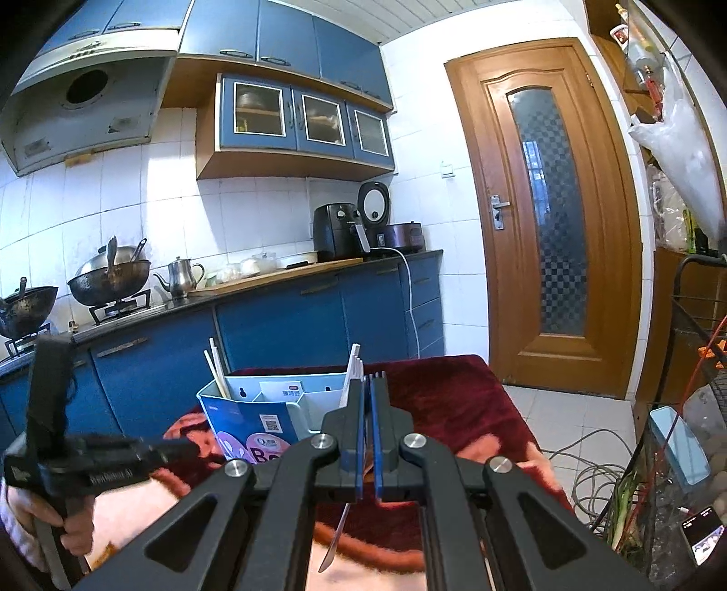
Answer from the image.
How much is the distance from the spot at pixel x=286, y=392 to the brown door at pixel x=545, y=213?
roughly 135.1 cm
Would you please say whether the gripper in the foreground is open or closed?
Closed, or nearly so
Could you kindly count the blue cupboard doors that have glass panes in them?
There are three blue cupboard doors with glass panes.
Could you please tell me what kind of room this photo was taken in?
A kitchen
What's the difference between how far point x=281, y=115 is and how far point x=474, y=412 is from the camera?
roughly 59.0 cm
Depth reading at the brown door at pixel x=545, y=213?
roughly 106.6 cm
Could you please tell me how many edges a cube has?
Twelve edges
